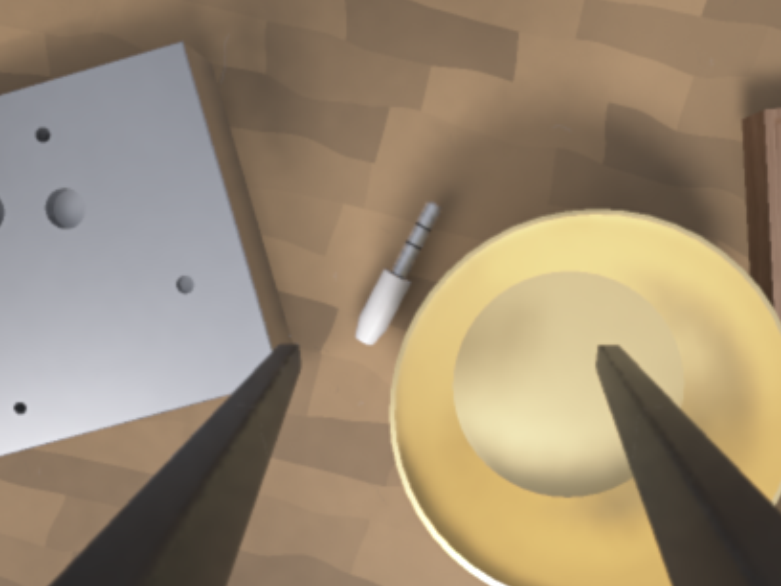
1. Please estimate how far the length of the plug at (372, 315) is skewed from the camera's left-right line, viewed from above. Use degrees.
63°.
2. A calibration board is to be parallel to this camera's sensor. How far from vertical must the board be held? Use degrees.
83°.
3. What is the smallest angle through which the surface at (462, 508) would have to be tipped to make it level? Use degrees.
63°.
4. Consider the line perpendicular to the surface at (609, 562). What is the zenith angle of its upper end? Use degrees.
66°.
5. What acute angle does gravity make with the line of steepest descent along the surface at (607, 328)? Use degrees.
90°.
